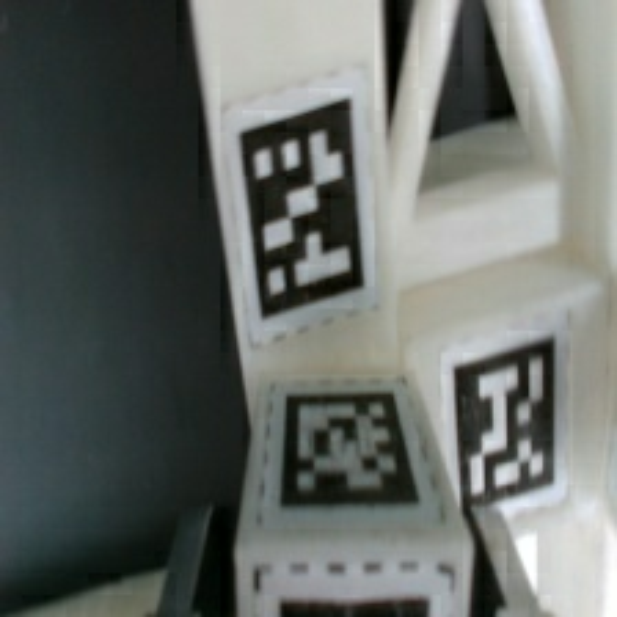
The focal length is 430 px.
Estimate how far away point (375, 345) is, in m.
0.09
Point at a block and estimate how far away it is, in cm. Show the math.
Location: (351, 505)
Opposite edges: (243, 498), (453, 498)
Apparent size = 453 − 243 = 210 px
Real size ≈ 3.0 cm
Distance = focal length × real size / apparent size = 430 × 3.0 / 210 = 6.1 cm
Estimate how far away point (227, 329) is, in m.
0.19
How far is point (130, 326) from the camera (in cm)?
18.7
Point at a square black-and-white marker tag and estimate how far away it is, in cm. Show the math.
Location: (298, 158)
Opposite edges: (234, 217), (370, 198)
Apparent size = √((370 − 234)² + (217 − 198)²) = 137 px
Real size ≈ 2.5 cm
Distance = focal length × real size / apparent size = 430 × 2.5 / 137 = 7.8 cm
